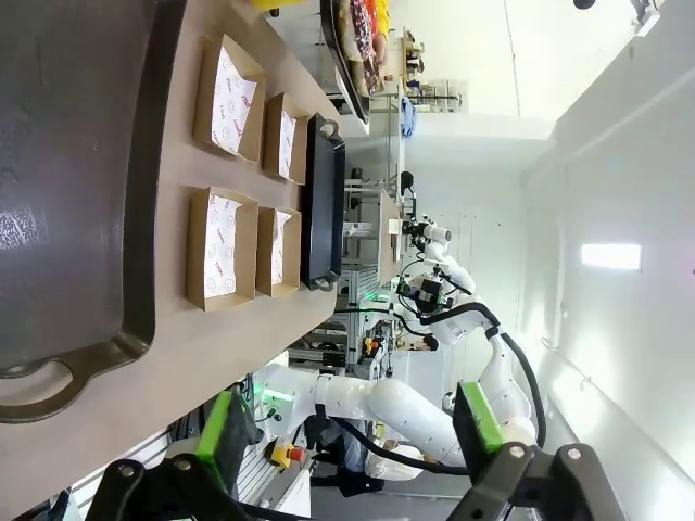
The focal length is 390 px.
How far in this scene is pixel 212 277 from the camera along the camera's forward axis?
1.608ft

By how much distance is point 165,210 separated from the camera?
0.388 meters

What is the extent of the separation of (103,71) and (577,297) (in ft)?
12.132

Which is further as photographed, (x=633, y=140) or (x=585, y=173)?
(x=585, y=173)

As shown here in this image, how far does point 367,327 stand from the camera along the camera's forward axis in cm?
265.1

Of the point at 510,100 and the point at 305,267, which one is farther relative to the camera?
the point at 510,100

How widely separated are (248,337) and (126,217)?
1.046 feet

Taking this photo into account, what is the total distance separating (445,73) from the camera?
4311 mm

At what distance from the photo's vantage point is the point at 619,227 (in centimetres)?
248.2

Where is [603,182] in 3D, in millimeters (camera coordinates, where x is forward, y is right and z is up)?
(2744, 2142, 696)

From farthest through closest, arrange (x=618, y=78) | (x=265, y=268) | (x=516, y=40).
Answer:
1. (x=516, y=40)
2. (x=618, y=78)
3. (x=265, y=268)

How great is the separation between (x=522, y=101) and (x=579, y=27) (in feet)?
3.934

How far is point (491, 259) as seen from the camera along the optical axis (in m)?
4.485

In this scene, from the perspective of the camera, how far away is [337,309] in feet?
8.045

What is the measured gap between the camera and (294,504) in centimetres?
110.3

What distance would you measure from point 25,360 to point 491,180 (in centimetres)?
475.4

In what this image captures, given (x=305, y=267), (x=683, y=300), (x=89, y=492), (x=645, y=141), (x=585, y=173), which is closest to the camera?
(x=89, y=492)

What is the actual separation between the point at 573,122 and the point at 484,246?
1.816 meters

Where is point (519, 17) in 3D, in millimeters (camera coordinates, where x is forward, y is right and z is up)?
(3874, 2156, 3098)

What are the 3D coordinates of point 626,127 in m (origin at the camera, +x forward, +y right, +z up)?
(2.318, 2.123, 1.054)

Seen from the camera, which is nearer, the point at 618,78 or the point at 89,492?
the point at 89,492

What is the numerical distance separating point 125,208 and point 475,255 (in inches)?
178.98

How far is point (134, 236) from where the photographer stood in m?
0.328
